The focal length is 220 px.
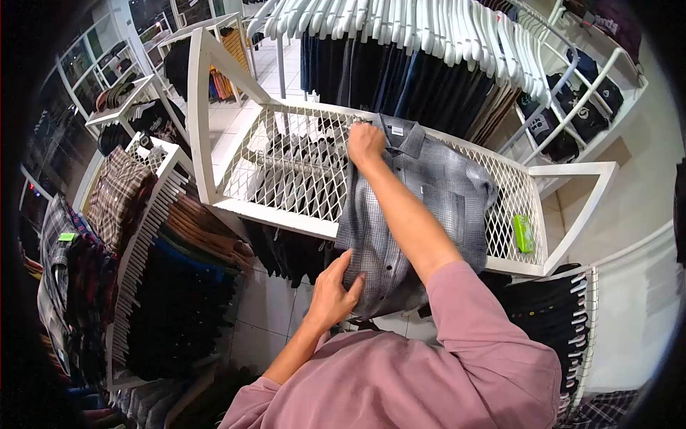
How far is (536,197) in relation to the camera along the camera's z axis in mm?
567

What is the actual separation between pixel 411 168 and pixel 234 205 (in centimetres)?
43.1

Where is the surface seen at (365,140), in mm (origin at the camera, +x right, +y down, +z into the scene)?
(22, -152, 441)

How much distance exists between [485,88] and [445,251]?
1.352 m

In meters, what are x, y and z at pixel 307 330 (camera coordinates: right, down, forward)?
(-0.083, 0.202, 0.336)

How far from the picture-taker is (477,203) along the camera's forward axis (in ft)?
1.587

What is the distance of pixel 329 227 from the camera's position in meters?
0.454

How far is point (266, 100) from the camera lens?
584mm

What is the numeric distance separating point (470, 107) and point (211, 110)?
8.595ft

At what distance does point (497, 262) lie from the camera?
0.460 metres

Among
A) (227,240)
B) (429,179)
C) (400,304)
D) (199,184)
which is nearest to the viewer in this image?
(199,184)

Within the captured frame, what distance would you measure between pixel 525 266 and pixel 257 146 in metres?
0.806

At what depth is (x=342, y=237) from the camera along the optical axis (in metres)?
0.446

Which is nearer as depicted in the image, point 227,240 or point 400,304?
point 400,304

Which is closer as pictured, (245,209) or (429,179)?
(245,209)

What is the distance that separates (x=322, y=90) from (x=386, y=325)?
1702 millimetres

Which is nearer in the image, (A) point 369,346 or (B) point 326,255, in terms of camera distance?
(A) point 369,346

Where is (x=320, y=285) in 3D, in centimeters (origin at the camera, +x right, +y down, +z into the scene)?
(-6.0, 12.6, 36.5)

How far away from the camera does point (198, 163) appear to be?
1.248 feet

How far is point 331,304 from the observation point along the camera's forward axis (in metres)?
0.346

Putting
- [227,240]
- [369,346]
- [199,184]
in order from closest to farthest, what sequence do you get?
[369,346] → [199,184] → [227,240]

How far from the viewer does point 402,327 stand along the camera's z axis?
1.359m

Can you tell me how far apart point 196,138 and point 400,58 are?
1213mm
